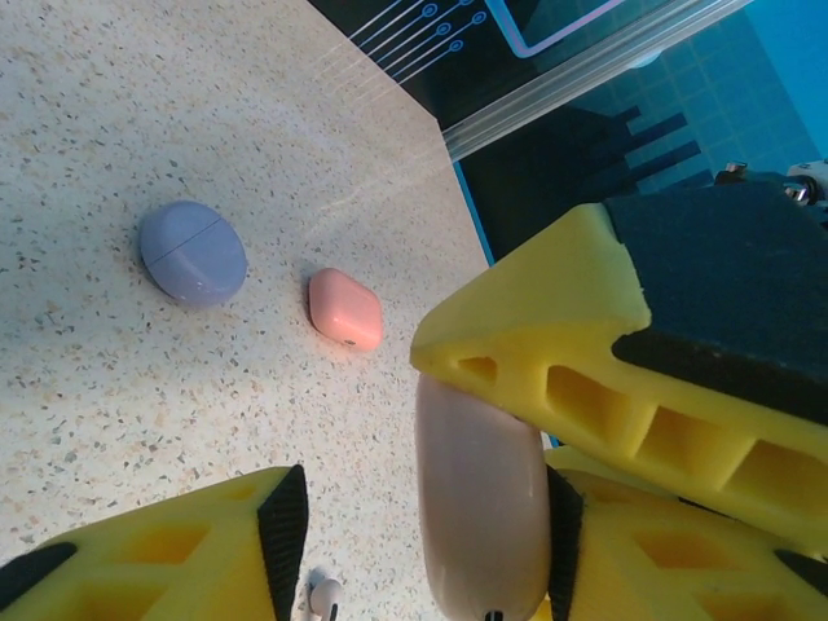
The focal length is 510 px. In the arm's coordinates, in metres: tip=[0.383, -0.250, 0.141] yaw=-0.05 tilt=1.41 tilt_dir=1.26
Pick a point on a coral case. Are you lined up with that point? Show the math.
Coral case: at (346, 308)
Going straight down, the gripper lands at: (37, 600)
Offset right in the picture ~ 0.078 m
Offset up in the picture ~ 0.174 m
Picture right, in the arm's axes = (cos(yaw), sin(yaw)) = (cos(-0.05), sin(-0.05)) = (0.999, -0.050)
Picture up, in the arm's axes = (-sin(yaw), cos(yaw)) = (0.050, 0.999)
Move = offset right * picture right + offset up * picture up = 0.078 * (0.999, -0.050) + 0.174 * (0.050, 0.999) = (0.087, 0.170) m
Target = tip + move = (0.383, -0.250) + (0.087, 0.170) = (0.470, -0.080) m
Distance to move = sqrt(0.087**2 + 0.170**2) = 0.191 m
Lined up (within 0.02 m)? 0.191 >= 0.02, so no
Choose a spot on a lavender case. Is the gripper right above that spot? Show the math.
Lavender case: at (192, 252)
Going straight down, the gripper lands at: (37, 600)
Offset right in the picture ~ -0.017 m, ignoring height (the point only appears right of the landing spot because of the viewpoint)
Offset up in the picture ~ 0.126 m
Picture right, in the arm's axes = (cos(yaw), sin(yaw)) = (cos(-0.05), sin(-0.05)) = (0.999, -0.050)
Picture up, in the arm's axes = (-sin(yaw), cos(yaw)) = (0.050, 0.999)
Move = offset right * picture right + offset up * picture up = -0.017 * (0.999, -0.050) + 0.126 * (0.050, 0.999) = (-0.011, 0.127) m
Target = tip + move = (0.383, -0.250) + (-0.011, 0.127) = (0.372, -0.123) m
Distance to move = sqrt((-0.011)**2 + 0.127**2) = 0.127 m
Lined up (within 0.02 m)? 0.127 >= 0.02, so no
